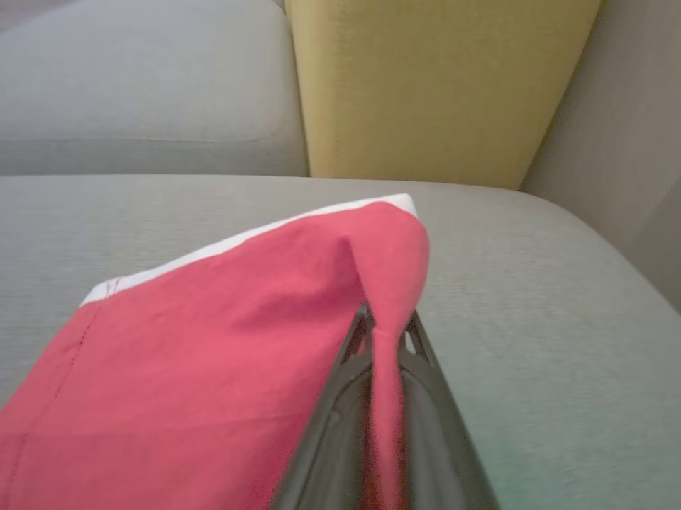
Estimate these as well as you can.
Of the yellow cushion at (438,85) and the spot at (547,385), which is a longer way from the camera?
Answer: yellow cushion at (438,85)
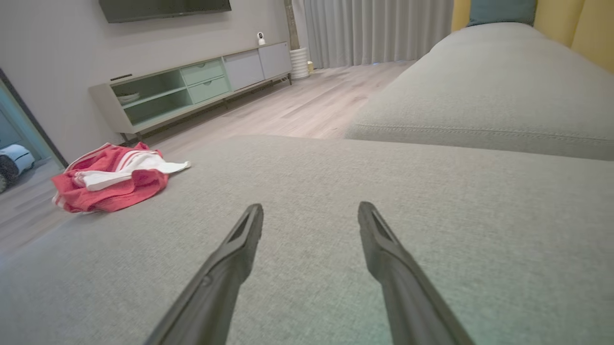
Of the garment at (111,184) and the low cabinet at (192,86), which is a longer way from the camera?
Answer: low cabinet
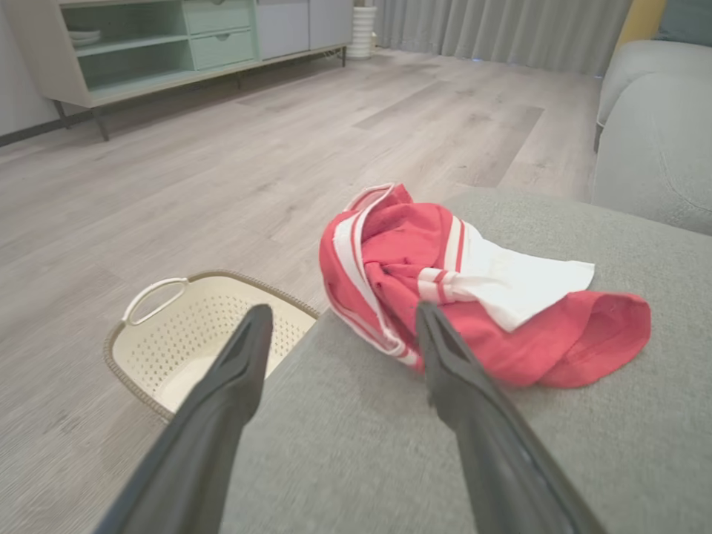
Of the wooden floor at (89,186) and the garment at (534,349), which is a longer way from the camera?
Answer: wooden floor
